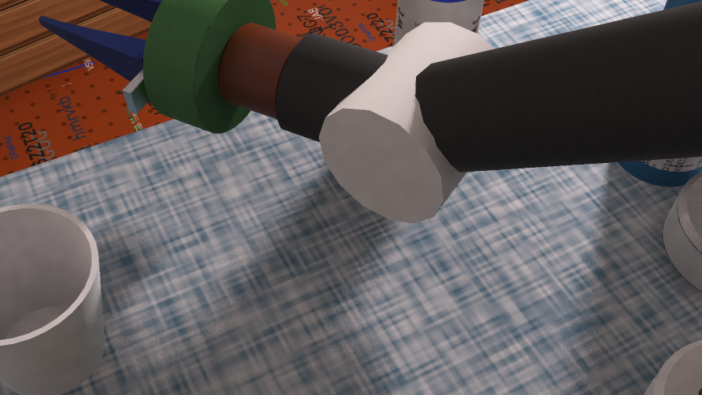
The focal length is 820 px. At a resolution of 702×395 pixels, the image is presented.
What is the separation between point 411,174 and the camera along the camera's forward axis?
39.5 centimetres

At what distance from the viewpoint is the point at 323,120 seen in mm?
420

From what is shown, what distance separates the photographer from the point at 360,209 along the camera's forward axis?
51.2cm

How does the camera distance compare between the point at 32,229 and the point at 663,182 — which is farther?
the point at 663,182

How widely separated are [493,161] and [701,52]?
114mm

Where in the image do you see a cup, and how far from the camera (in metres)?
[41, 293], 0.449 metres

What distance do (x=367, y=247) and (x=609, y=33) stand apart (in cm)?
22.5

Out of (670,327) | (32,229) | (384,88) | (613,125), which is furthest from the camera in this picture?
(670,327)

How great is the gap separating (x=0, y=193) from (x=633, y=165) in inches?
15.86

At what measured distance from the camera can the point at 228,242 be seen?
49.3 cm

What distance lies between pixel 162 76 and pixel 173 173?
0.10 m

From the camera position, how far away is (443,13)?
0.49 meters

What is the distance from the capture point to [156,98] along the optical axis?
44.8 centimetres

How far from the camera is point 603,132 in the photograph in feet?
1.01

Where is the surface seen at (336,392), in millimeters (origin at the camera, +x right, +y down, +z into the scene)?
(-8, 103, 434)

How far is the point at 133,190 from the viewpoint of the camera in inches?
20.35

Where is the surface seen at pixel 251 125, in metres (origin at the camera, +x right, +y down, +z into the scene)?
(-0.067, -0.049, 0.556)

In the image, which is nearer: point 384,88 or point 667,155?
point 667,155
